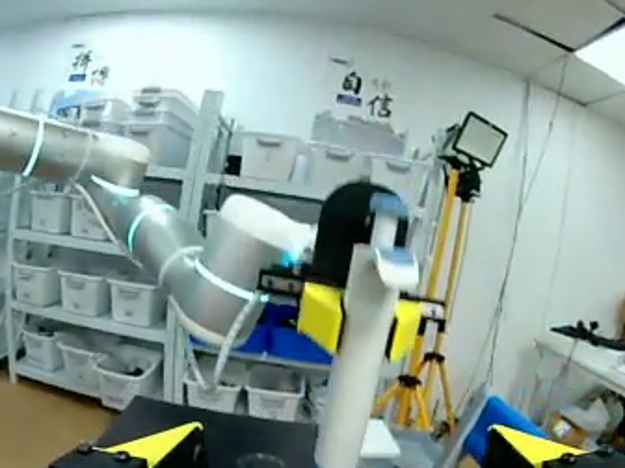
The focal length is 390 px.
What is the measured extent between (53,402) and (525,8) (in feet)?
11.483

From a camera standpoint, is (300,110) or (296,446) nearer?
(296,446)

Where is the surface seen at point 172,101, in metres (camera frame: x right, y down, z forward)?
(-0.737, -0.713, 1.892)

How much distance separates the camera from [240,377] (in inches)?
82.22

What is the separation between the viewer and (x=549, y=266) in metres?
2.516

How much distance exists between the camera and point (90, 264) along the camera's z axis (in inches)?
89.22

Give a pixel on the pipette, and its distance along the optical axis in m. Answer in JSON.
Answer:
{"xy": [359, 363], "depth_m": 0.179}

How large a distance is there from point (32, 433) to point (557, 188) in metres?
3.702

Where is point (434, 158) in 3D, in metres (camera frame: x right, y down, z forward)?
(0.603, -0.393, 1.896)

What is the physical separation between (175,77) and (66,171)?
214.2cm

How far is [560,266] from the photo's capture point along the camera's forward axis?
8.274 feet

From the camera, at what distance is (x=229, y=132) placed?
2.290 metres

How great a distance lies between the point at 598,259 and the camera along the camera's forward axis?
253.9 centimetres

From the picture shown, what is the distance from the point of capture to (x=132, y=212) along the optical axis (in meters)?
0.566

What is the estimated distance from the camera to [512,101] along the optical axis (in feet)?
8.210

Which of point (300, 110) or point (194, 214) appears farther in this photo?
point (300, 110)

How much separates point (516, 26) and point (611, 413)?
2.828 metres

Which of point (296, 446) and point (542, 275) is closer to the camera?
point (296, 446)
